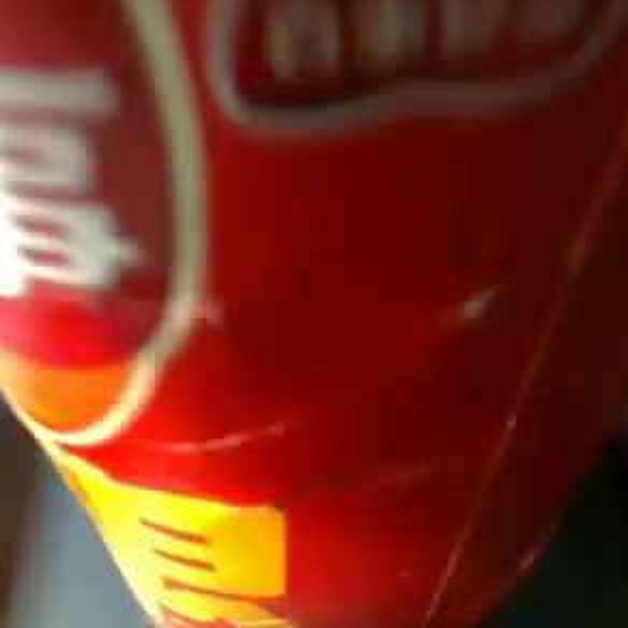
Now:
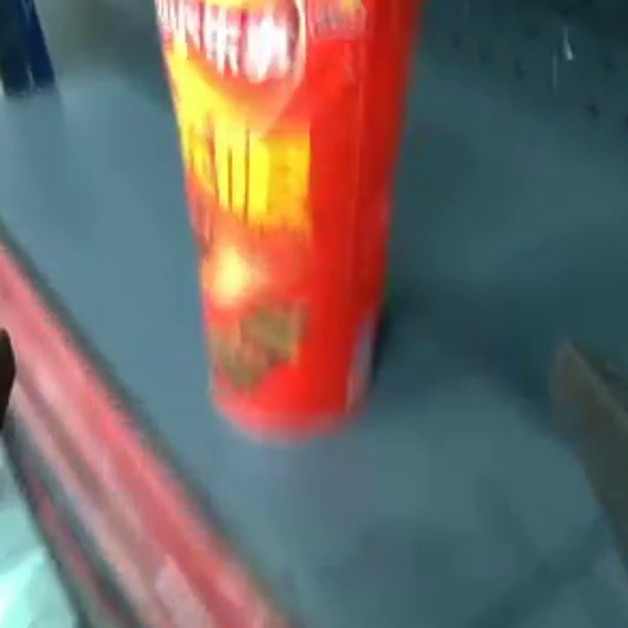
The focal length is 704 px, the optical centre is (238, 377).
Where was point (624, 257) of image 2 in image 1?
out of view
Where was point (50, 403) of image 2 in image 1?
out of view
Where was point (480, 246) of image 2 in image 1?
out of view
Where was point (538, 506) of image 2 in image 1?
out of view
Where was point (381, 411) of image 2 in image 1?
out of view
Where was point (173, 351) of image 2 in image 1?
out of view
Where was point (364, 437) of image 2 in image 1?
out of view
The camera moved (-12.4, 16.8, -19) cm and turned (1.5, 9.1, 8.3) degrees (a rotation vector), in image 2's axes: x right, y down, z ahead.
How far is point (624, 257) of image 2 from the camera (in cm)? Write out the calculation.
In image 1: out of view, so can't triangulate
Estimated depth ≈ 33.9 cm
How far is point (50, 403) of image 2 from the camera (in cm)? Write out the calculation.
In image 1: out of view, so can't triangulate
Estimated depth ≈ 33.2 cm
